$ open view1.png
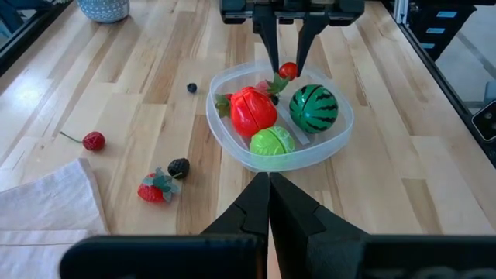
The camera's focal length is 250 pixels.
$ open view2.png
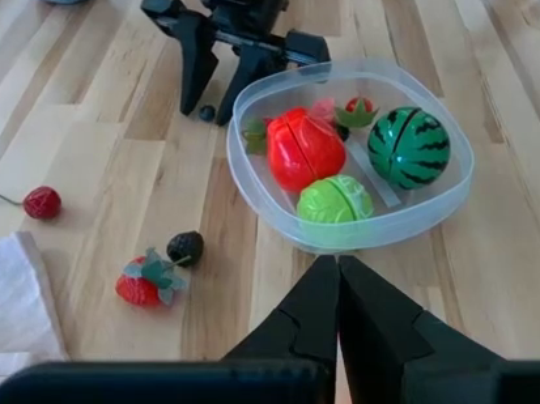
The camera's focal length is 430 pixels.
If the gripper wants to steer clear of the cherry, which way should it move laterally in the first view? right
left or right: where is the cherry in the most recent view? left
